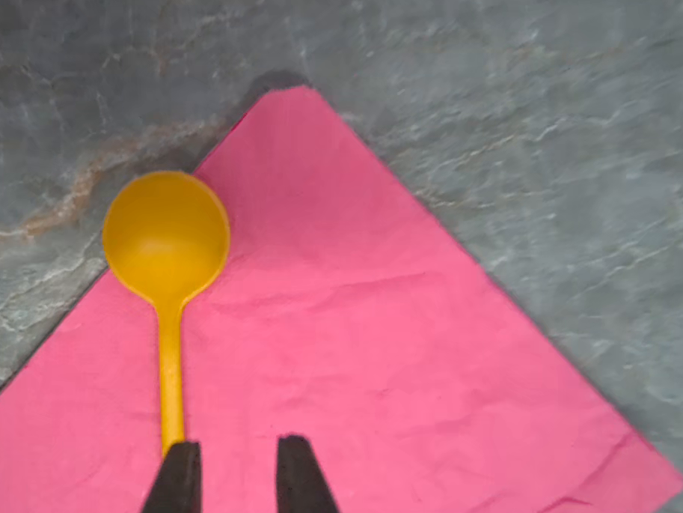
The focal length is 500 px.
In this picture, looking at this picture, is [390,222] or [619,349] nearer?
[390,222]

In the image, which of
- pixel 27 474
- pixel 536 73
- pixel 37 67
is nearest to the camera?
pixel 37 67

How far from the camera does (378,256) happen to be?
0.189 meters

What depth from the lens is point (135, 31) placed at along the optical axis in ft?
0.504

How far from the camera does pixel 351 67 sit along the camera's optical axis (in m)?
0.178

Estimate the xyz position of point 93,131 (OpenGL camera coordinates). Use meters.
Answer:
(-0.084, 0.039, -0.156)

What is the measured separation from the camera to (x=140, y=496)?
180 mm

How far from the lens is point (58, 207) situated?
0.157 m

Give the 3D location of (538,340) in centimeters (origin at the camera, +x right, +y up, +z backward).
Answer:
(6.8, -2.7, -21.2)

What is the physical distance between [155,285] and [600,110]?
0.172 meters

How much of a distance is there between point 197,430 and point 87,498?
44 millimetres

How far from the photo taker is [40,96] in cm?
14.9

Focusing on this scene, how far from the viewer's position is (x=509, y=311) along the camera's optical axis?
207mm

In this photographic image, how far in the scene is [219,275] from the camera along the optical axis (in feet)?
0.569

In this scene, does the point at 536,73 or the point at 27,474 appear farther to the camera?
the point at 536,73

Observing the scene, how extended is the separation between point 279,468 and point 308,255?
0.098 metres

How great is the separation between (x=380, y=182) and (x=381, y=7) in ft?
0.189

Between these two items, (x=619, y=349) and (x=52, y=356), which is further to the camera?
(x=619, y=349)

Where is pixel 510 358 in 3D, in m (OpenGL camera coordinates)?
(0.058, -0.033, -0.210)

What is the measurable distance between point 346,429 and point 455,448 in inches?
1.64

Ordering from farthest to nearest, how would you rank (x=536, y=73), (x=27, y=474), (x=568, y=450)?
(x=568, y=450)
(x=536, y=73)
(x=27, y=474)

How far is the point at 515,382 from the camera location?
0.696 ft

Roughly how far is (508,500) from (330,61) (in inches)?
6.53
